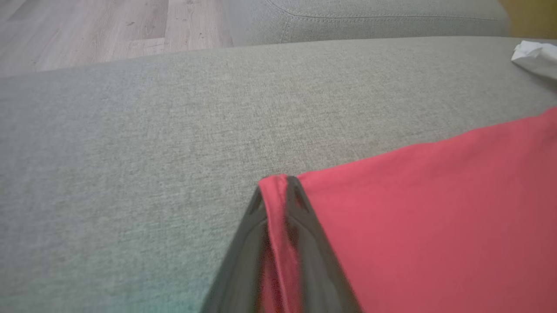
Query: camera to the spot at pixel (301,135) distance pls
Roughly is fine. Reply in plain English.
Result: It's about 0.13 m away.
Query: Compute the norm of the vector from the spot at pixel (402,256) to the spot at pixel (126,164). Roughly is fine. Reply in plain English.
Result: About 0.14 m, straight-line.
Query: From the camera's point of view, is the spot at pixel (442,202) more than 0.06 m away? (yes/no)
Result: yes
